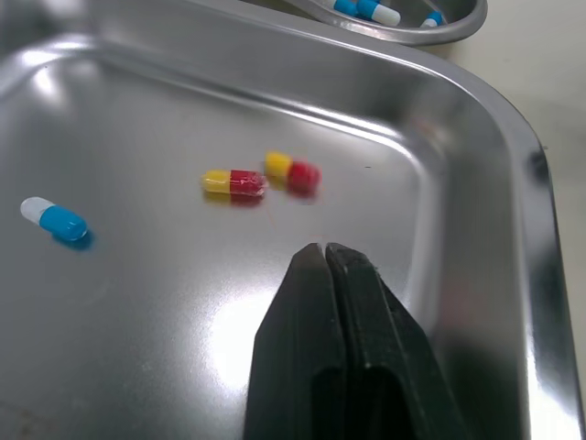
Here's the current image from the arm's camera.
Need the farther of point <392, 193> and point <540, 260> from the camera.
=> Point <392, 193>
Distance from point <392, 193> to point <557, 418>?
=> Roughly 7.6 centimeters
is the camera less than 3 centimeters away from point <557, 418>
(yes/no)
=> No
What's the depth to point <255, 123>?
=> Roughly 13.9 centimeters
